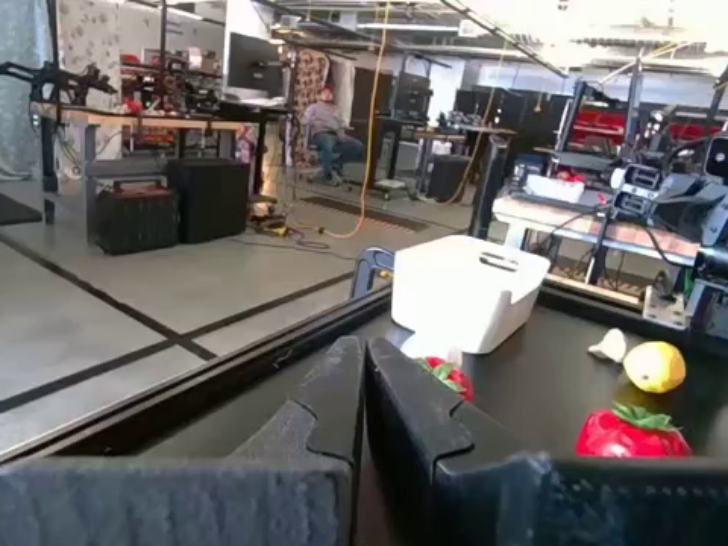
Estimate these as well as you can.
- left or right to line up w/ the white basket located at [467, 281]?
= right
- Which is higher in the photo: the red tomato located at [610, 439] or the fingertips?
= The fingertips
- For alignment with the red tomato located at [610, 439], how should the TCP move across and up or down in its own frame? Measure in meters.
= 0.185 right, 0.160 down
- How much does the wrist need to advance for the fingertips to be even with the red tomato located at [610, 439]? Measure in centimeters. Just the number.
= 17.6
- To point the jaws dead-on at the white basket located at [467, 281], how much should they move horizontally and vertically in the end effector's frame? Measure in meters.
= 0.144 right, 0.128 down
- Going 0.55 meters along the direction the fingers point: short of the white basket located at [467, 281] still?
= No
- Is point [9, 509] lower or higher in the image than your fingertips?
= Lower
